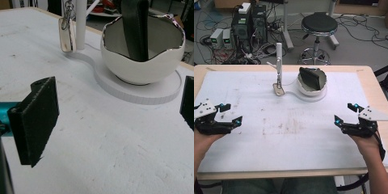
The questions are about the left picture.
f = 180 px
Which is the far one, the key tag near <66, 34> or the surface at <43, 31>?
The surface at <43, 31>.
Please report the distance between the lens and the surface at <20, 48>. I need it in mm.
395 millimeters.
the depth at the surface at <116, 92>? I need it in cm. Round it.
28 centimeters.
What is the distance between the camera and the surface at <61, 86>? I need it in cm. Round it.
30 centimeters.
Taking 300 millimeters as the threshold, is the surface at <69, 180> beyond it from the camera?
No.
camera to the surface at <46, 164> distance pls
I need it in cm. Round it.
19 centimeters.
